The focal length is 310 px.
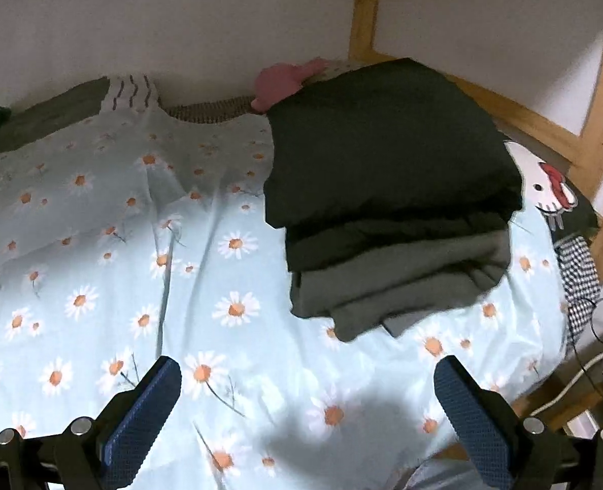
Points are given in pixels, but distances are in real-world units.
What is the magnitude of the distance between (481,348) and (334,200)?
0.344 m

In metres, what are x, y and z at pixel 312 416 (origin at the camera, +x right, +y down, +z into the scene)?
(0.014, 0.215, 0.344)

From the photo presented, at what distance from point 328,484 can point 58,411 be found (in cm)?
36.6

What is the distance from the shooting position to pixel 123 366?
32.9 centimetres

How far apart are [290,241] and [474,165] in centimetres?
26.6

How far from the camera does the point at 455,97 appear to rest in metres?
0.358

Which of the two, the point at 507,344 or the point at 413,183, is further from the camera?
the point at 507,344

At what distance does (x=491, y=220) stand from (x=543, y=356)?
0.374 m

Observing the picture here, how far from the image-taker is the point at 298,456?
1.006 ft

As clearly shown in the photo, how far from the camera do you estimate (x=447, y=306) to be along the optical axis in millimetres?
448

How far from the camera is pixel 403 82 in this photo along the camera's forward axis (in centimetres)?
40.7

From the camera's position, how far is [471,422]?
0.077 meters

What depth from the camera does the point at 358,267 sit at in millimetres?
398

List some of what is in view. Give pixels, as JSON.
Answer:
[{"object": "daisy-print bedspread", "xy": [108, 294]}]

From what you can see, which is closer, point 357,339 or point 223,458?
point 223,458

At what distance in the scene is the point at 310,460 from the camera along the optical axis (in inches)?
12.10

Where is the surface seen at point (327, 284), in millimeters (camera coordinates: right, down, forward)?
(35, 53, 411)

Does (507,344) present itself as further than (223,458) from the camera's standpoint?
Yes
